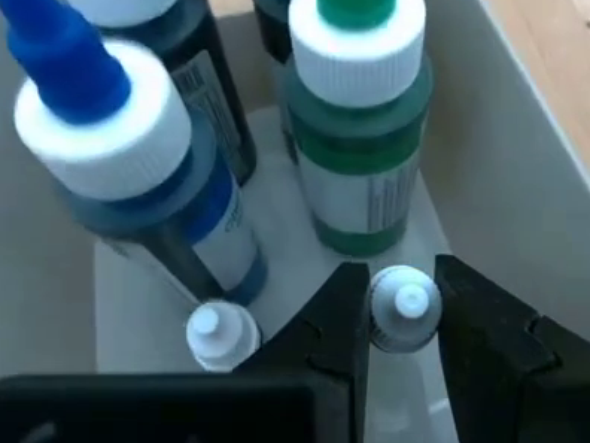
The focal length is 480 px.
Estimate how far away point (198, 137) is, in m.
0.10
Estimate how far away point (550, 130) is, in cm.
10.2
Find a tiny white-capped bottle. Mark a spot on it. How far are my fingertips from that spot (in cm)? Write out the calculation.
Where the fingertips would meet: at (401, 272), depth ≈ 10.9 cm
Tiny white-capped bottle: at (215, 336), depth ≈ 11.5 cm
Ahead = object depth − fingertip depth = 11.5 − 10.9 = 0.6 cm
Right of the fingertips ≈ -4.4 cm
Down from the fingertips ≈ 1.6 cm
Distance = √(ahead² + right² + down²) = √(0.6² + (-4.4)² + 1.6²) = 4.7 cm
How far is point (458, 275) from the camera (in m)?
0.09
